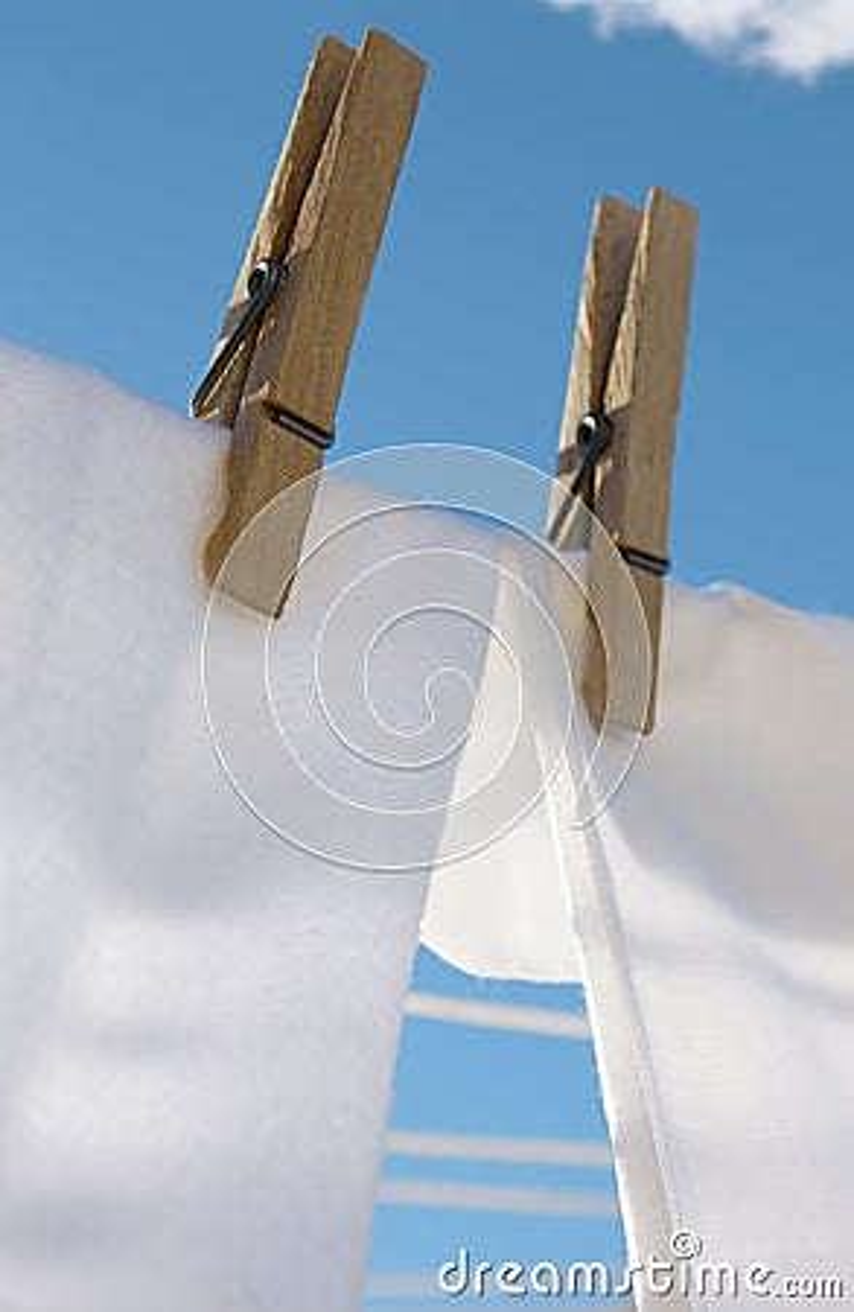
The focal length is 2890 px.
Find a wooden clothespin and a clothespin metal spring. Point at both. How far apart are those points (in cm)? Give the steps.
Wooden clothespin: at (304, 301), depth ≈ 38.5 cm
Clothespin metal spring: at (246, 322), depth ≈ 39.5 cm
Gap across the image ≈ 0.9 cm
Depth gap = 39.5 − 38.5 = 1.0 cm
Total distance = √(gap across the image² + depth gap²) = √(0.9² + 1.0²) = 1.3 cm
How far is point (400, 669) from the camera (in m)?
0.387
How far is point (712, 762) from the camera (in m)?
0.423
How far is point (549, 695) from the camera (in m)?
0.402
